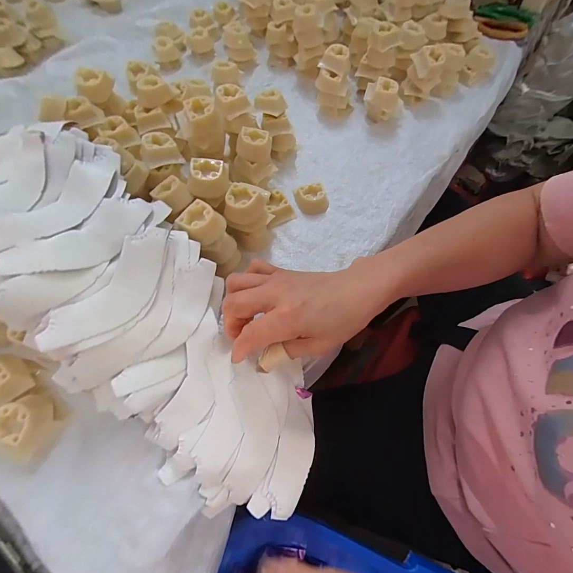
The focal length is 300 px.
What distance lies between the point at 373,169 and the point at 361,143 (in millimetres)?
50

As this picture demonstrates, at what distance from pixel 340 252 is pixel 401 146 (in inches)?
7.60

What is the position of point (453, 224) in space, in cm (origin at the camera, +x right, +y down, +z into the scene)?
(15.8, -5.8, 27.2)

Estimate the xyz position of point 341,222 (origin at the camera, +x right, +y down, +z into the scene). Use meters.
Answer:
(0.067, -0.077, 0.358)

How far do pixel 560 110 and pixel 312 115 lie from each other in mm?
1137

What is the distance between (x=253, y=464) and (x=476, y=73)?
0.633 metres

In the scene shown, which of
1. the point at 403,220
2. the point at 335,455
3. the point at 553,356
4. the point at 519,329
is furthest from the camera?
the point at 335,455

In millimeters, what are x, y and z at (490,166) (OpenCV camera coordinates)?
(811, -474, 1145)

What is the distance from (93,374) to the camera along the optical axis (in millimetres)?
236

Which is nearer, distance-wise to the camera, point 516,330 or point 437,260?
point 437,260

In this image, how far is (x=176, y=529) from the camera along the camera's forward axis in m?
0.225

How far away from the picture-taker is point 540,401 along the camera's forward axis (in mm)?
202

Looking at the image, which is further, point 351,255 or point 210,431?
point 351,255

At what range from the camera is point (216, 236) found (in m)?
0.281

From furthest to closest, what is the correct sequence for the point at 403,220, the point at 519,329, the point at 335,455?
the point at 335,455
the point at 403,220
the point at 519,329

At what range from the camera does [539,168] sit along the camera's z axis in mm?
1046

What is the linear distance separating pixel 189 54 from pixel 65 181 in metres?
0.413

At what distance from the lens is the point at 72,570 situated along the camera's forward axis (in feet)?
0.718

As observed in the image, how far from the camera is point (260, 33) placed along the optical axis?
0.555 m

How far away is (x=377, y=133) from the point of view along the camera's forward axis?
0.433 metres

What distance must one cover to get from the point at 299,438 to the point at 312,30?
0.533 metres

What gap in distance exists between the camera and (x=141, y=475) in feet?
0.802

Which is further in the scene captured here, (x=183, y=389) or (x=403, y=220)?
(x=403, y=220)
